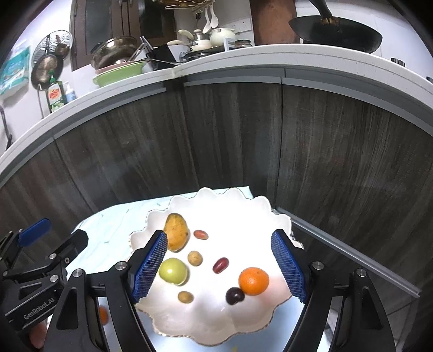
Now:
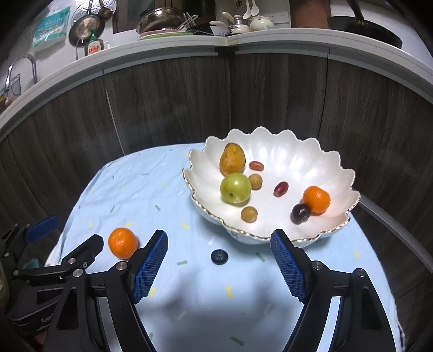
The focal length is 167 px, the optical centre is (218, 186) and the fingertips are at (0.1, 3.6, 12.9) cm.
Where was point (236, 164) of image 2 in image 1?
[175, 241]
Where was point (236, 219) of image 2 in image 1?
[172, 302]
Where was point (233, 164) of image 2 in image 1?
[172, 242]
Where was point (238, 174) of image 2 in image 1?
[173, 259]
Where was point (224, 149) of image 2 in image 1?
[165, 222]
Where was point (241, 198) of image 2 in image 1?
[176, 283]
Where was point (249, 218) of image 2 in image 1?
[183, 302]
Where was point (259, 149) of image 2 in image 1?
[204, 214]
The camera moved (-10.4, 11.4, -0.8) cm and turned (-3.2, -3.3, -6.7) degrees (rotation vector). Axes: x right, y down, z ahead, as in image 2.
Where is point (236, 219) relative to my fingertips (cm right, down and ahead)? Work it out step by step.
Match in image 1: (172, 302)
Lens distortion: too large to triangulate
Depth by eye ≈ 23.9 cm
Right of the camera ≈ 2.5 cm
Down from the camera ≈ 4.9 cm
Offset = (right, down, depth) - fingertips = (2.5, 4.9, 23.9) - (0.1, 3.6, 12.9) = (2.4, 1.3, 11.0) cm
Between the fingers? no
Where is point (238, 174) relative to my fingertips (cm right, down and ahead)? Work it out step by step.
Match in image 1: (173, 259)
Lens distortion: too large to triangulate
Depth by eye ≈ 24.9 cm
Right of the camera = (x - centre x) · depth / focal length = (238 - 218) · 24.9 / 167 = 3.0 cm
Down from the camera = (y - centre y) · depth / focal length = (174 - 186) · 24.9 / 167 = -1.8 cm
Offset = (right, down, depth) - fingertips = (3.0, -1.8, 24.9) - (0.1, 3.6, 12.9) = (2.9, -5.4, 12.0) cm
Between the fingers? no
